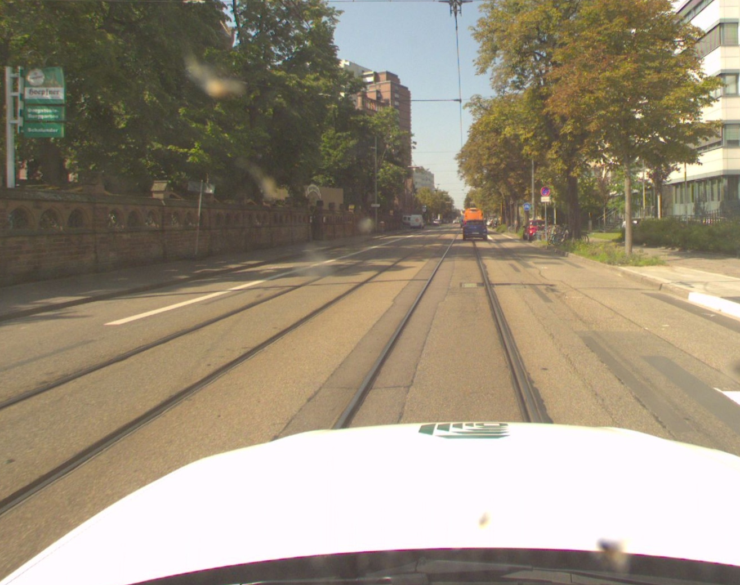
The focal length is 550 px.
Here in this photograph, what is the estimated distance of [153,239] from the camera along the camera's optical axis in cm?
1981

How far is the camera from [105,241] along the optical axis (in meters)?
17.2

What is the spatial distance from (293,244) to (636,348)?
28.9 m

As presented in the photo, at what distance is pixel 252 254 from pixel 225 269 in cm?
748

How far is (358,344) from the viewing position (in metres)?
7.23

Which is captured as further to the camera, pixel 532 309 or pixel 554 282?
pixel 554 282

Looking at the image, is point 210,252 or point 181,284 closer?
point 181,284

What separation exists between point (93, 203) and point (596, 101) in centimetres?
1498

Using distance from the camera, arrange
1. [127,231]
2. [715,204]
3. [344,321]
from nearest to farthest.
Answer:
[344,321]
[127,231]
[715,204]

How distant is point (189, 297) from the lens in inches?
495

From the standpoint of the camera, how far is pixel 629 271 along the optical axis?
47.7 feet

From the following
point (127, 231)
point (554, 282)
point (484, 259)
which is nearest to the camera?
point (554, 282)

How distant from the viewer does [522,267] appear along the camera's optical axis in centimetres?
1709

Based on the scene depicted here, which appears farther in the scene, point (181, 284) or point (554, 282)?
point (181, 284)

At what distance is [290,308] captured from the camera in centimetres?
1018

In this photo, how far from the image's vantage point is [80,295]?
42.5 ft

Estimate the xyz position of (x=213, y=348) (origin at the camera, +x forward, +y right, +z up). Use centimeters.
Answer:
(717, -181, -63)

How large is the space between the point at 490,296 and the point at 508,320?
2683 millimetres

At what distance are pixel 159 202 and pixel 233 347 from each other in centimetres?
1439

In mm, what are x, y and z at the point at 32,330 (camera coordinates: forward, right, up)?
(9272, -4927, -482)

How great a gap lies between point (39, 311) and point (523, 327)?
904 centimetres

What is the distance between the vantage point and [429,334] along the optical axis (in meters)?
7.48

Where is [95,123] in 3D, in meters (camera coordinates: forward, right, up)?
(21.59, -10.01, 6.32)
